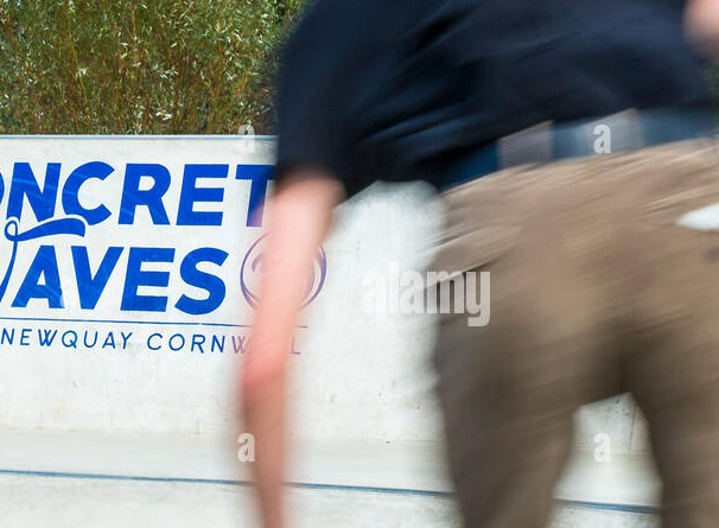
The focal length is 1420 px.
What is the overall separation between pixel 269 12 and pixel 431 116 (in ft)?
65.7

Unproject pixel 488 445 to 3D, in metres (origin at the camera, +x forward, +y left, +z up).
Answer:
(1.94, -0.18, -0.25)

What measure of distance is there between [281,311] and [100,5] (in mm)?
20292

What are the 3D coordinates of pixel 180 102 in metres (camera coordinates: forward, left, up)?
(21.52, 2.65, 2.40)

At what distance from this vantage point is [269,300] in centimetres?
199

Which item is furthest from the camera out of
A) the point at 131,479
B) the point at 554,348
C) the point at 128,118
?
the point at 128,118

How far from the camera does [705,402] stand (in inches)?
76.5

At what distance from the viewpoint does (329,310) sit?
9.32m

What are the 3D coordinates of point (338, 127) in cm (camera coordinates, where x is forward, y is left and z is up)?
(200, 3, 19)

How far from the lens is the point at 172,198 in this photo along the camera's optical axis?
947 cm

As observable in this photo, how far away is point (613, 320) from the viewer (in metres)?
1.93

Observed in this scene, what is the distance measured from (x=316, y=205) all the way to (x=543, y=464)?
1.57ft

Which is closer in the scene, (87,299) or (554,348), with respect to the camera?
(554,348)

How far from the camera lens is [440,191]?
2.03 m

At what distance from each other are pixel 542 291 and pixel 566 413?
175 millimetres

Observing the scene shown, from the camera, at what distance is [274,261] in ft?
6.54

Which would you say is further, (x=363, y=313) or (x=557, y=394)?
(x=363, y=313)

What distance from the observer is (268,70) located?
2298mm

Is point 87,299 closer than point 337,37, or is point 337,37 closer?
point 337,37

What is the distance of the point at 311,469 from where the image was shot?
7.62m

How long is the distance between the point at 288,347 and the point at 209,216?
292 inches

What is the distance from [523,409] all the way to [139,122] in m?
19.9

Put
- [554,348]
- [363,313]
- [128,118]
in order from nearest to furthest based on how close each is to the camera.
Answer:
1. [554,348]
2. [363,313]
3. [128,118]
